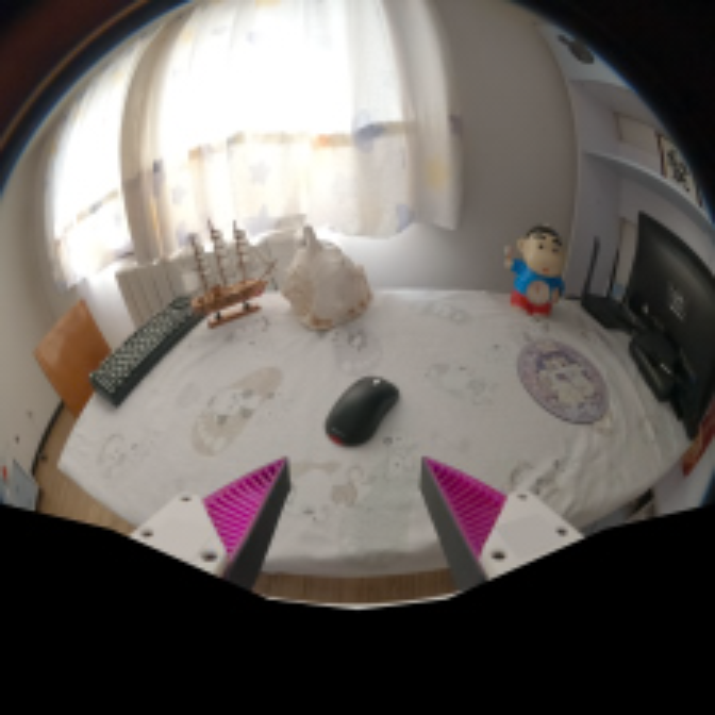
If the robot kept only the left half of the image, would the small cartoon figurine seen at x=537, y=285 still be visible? no
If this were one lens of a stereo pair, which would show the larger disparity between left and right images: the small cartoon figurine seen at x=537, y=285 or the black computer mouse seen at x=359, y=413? the black computer mouse
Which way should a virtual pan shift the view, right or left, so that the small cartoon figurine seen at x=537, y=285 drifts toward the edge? left
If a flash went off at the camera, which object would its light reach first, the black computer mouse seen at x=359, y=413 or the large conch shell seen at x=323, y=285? the black computer mouse
